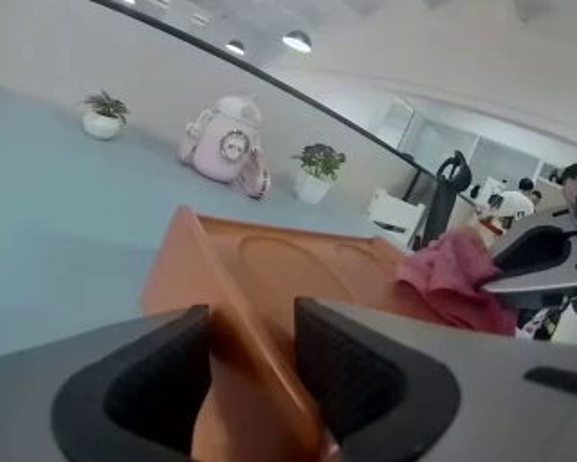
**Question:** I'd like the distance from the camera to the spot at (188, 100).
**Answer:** 0.553 m.

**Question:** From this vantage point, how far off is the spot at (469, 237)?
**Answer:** 0.239 m.

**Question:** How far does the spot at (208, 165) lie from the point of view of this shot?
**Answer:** 0.462 m.

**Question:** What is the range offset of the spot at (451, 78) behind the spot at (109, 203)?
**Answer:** 2.885 m.

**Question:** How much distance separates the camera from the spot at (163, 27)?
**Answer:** 0.433 m.

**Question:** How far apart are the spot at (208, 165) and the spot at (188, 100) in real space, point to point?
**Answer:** 0.224 m.

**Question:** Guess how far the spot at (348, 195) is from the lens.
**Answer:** 1.050 m.

